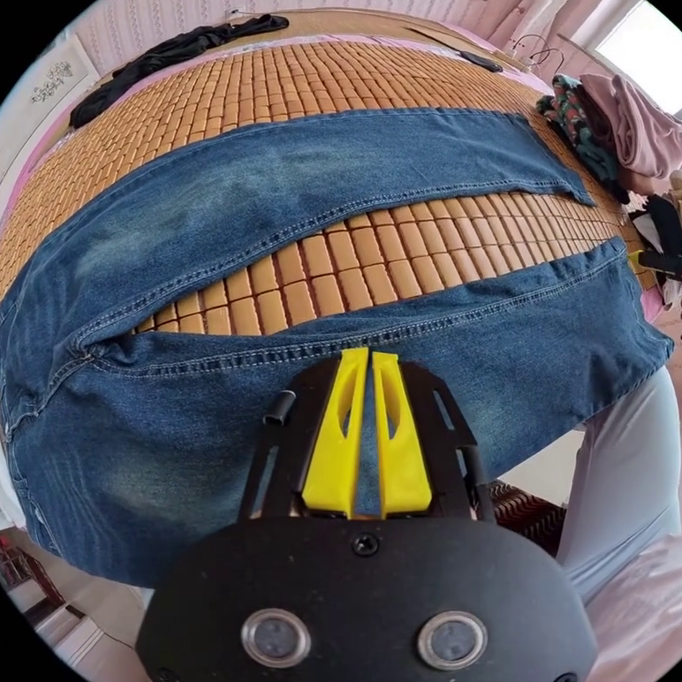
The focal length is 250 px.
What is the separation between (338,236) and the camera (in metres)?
0.26

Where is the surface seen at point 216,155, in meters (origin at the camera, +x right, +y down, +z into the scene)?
(-0.172, -0.244, 0.259)

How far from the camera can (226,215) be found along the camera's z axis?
0.24 m

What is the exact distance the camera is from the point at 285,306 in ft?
0.78

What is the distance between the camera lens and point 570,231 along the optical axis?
0.29 m

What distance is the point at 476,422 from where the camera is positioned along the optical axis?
0.677 ft

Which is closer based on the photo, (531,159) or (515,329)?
(515,329)

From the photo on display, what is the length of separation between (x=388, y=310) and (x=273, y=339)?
11.1 cm

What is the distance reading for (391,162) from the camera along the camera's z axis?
0.921 ft

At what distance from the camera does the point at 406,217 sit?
10.53 inches

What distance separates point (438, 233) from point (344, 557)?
1.010ft

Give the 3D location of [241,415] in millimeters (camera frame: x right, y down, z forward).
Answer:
(-88, 64, 204)

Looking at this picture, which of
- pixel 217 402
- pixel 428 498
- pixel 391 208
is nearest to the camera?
pixel 428 498

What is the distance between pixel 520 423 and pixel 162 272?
0.41 meters

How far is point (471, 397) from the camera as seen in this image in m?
0.21

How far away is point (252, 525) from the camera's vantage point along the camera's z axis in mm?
50

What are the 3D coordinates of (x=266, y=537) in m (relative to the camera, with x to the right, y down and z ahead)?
(-0.019, 0.046, 0.047)

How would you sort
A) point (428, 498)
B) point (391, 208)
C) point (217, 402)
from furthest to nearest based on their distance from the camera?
point (391, 208), point (217, 402), point (428, 498)

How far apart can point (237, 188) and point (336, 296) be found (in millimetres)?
177

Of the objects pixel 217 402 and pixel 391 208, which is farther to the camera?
pixel 391 208

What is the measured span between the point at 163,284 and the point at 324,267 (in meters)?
0.17

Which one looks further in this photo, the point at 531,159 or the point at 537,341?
the point at 531,159

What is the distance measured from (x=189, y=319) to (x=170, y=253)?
7.6cm
